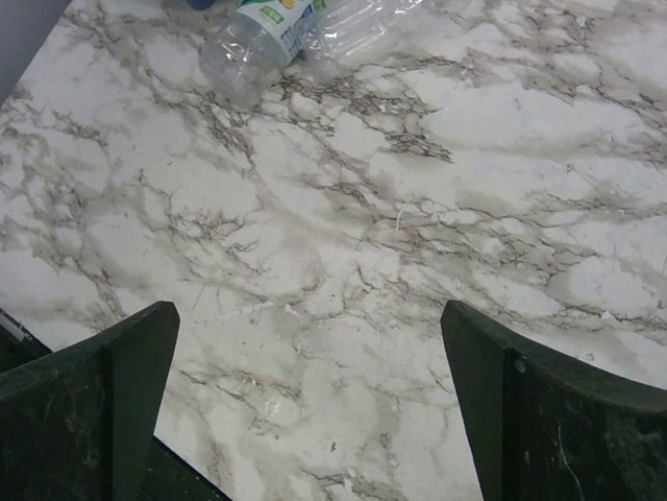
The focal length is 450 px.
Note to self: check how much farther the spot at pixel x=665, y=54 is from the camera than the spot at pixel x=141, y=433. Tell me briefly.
About 0.295 m.
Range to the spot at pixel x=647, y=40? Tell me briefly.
I'd estimate 0.420 m.
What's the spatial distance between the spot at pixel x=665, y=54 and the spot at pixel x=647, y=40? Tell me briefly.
About 0.021 m apart.
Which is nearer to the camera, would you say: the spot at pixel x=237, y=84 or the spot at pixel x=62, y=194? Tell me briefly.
That's the spot at pixel x=237, y=84.
